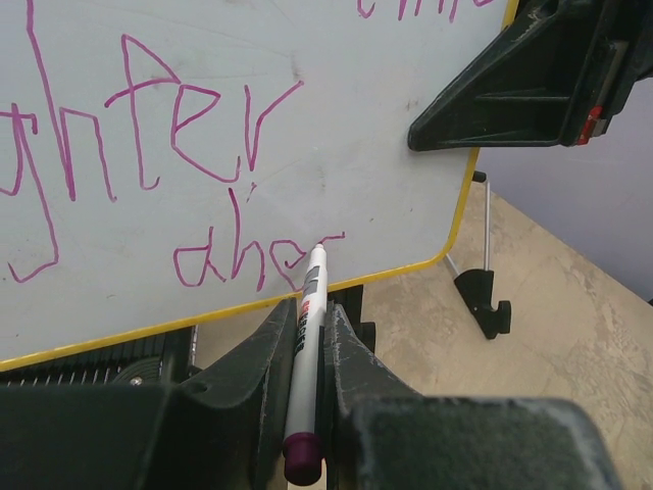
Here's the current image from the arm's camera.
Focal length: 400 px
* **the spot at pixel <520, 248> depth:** 0.505 meters
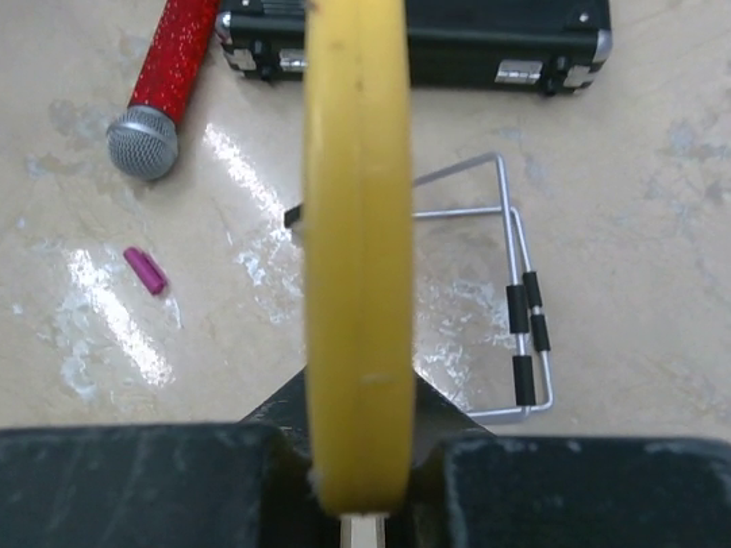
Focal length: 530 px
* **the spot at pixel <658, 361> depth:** 0.372 meters
